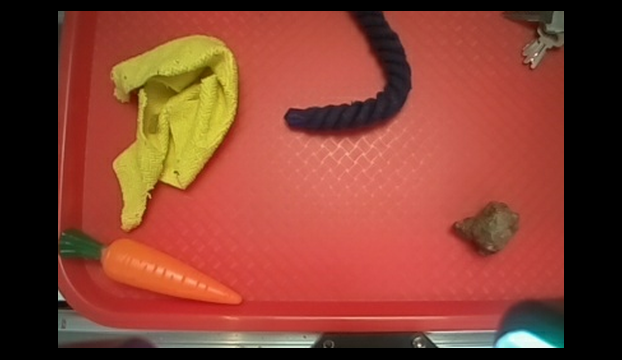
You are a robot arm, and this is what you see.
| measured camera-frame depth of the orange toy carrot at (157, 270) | 11.1in. |
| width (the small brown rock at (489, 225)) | 1.2in. |
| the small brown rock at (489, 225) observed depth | 11.2in. |
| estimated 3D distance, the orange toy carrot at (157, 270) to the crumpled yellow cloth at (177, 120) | 4.2in. |
